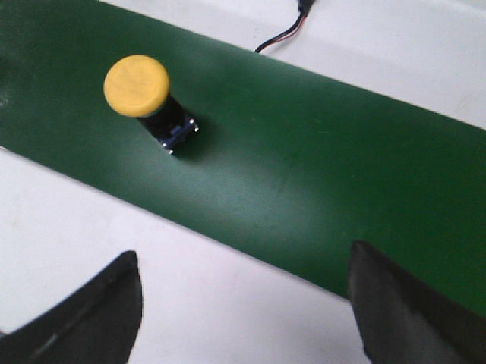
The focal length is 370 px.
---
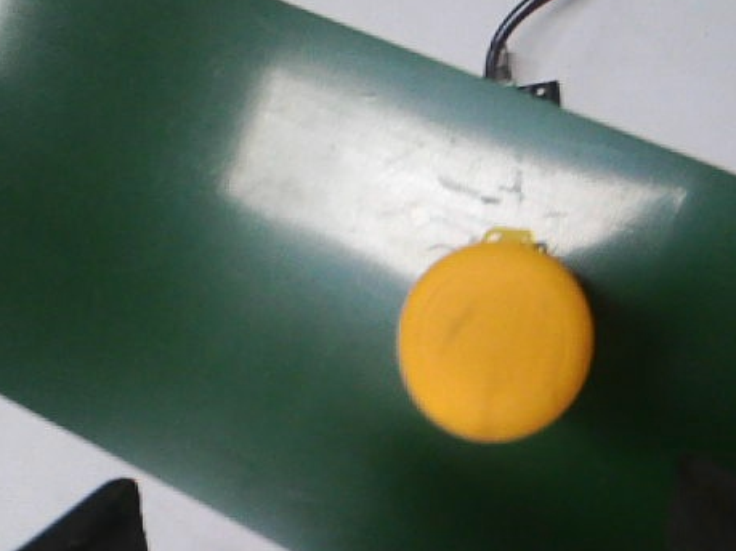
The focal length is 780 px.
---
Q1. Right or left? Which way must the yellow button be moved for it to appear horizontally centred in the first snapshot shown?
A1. right

